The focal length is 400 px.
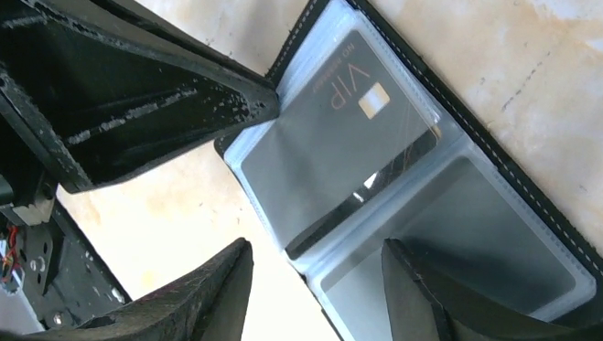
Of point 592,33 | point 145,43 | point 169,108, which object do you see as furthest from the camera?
point 169,108

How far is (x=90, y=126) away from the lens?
14.6cm

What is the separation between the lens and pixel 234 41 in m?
0.204

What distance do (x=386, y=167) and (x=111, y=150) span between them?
10.8 centimetres

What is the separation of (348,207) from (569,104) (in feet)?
0.277

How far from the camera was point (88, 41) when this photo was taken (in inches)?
5.28

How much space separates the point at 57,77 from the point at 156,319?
0.333ft

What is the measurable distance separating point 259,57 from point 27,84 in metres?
0.096

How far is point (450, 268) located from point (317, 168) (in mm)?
66

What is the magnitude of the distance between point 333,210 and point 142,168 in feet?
0.259

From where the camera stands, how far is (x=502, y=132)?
12.9 cm

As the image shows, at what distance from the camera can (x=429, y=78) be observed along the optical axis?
0.142 metres

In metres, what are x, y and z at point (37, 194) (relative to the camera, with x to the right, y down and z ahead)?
(-0.090, 0.008, 0.141)

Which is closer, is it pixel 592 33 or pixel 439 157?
pixel 592 33

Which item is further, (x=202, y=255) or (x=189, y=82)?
(x=202, y=255)

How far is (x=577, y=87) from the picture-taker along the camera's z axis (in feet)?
0.377

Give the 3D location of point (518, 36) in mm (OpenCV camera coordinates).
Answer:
(70, -43, 125)

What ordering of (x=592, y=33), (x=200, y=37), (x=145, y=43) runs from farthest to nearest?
(x=200, y=37) → (x=145, y=43) → (x=592, y=33)

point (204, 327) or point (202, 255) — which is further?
point (202, 255)

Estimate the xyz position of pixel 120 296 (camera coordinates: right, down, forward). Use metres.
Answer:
(-0.133, 0.094, 0.297)

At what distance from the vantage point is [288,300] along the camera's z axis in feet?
0.637

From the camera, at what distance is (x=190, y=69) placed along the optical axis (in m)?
0.149

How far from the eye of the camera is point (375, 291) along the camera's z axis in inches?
6.25
